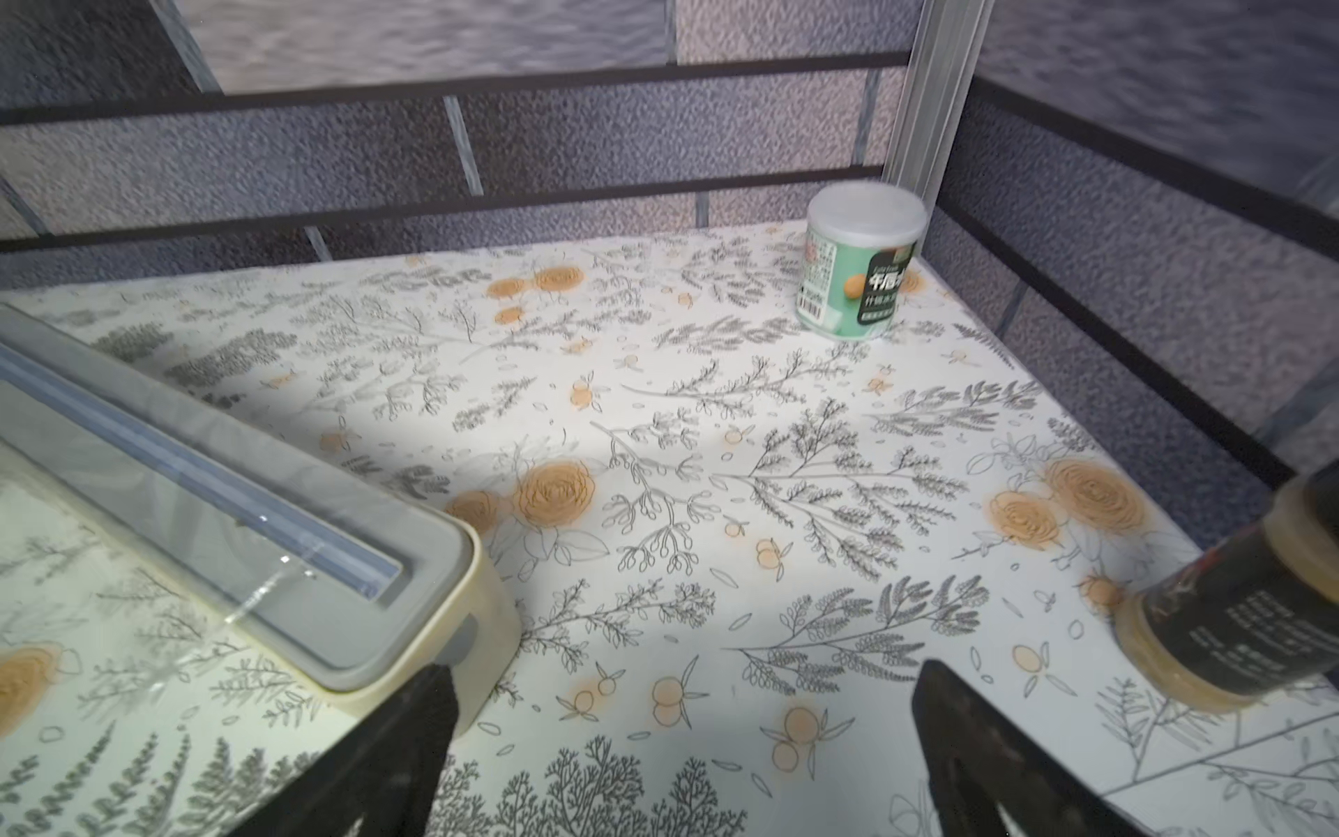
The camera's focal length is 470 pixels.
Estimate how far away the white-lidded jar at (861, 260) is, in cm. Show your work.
True size ≈ 6.0 cm
Edges: (806, 240), (902, 276)
Apparent size = √((902 − 806)² + (276 − 240)²) = 103 px
Distance = focal length × true size / apparent size = 470 × 6.0 / 103 = 27.4 cm
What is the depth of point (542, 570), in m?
0.204
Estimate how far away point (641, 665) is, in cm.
17.7
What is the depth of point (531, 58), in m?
0.379
